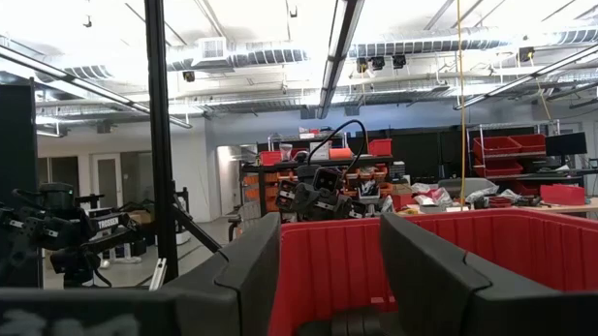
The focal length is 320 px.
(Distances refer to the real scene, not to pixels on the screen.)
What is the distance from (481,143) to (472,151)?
163 millimetres

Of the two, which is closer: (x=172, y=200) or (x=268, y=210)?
(x=172, y=200)

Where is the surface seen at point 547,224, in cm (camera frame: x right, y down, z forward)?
(36.7, 8.3, 45.9)

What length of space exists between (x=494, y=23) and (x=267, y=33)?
9.656ft

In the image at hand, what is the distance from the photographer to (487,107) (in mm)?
5566

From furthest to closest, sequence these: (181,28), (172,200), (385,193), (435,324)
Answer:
(181,28) > (385,193) > (172,200) > (435,324)

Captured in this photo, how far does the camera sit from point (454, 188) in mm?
3121

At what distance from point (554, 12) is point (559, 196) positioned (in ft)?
9.32

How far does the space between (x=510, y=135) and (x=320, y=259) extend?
547.7 centimetres

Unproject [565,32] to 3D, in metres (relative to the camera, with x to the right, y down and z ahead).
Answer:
(3.328, -1.694, 3.900)

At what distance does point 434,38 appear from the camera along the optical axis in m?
3.94

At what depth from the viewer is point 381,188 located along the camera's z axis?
235.2cm

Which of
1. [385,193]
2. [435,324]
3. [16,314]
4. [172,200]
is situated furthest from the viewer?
[385,193]

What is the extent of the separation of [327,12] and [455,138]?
2.79 metres

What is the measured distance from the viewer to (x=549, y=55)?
4.58 meters

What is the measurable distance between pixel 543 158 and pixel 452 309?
5542 mm

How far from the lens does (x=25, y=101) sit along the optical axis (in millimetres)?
1756

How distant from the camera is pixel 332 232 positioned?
51.6 cm

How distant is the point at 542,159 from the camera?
4.42 meters

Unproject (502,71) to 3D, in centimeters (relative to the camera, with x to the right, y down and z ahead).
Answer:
(306.8, -146.1, 470.0)

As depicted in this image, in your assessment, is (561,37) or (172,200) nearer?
(172,200)

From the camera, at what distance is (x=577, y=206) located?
2172 mm
